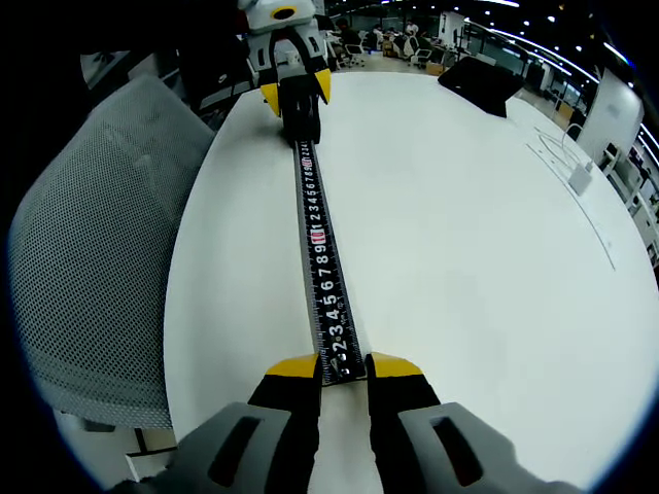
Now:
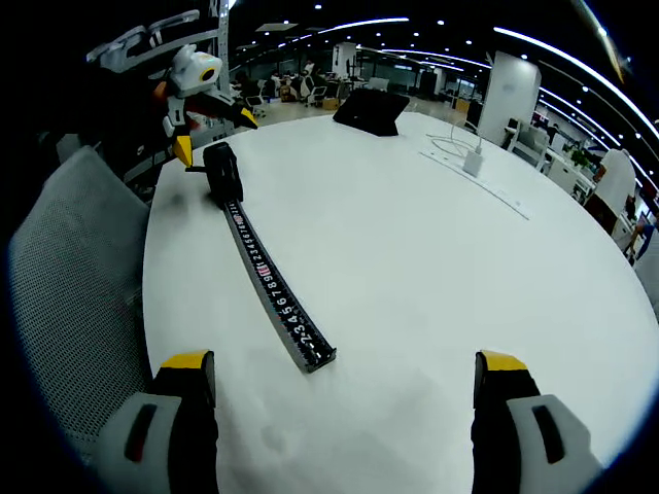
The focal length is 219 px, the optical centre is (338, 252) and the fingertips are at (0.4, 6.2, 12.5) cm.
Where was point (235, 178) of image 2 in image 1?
[313, 116]
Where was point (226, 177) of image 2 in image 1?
[301, 112]
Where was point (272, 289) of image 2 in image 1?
[320, 265]
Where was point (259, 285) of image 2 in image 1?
[307, 254]
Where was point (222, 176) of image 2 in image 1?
[297, 110]
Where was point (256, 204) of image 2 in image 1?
[333, 149]
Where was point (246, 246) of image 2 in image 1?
[306, 199]
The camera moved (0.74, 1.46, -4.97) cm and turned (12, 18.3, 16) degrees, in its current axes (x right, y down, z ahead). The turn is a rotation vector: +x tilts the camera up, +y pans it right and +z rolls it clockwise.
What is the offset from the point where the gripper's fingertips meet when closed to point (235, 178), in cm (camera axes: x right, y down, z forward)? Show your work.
Same point in image 1: (313, 116)
Lens distortion: too large to triangulate
Estimated depth ≈ 27.0 cm
Right of the camera ≈ -14.4 cm
Down from the camera ≈ -10.4 cm
Offset = (right, down, depth) − fingertips = (-14.4, -10.4, 27.0) − (0.4, 6.2, 12.5) = (-14.8, -16.6, 14.5) cm
Between the fingers? no
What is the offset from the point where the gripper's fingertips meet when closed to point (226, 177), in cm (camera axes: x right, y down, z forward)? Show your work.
Same point in image 1: (301, 112)
Lens distortion: too large to triangulate
Estimated depth ≈ 25.8 cm
Right of the camera ≈ -15.3 cm
Down from the camera ≈ -10.3 cm
Offset = (right, down, depth) − fingertips = (-15.3, -10.3, 25.8) − (0.4, 6.2, 12.5) = (-15.7, -16.5, 13.3) cm
Between the fingers? no
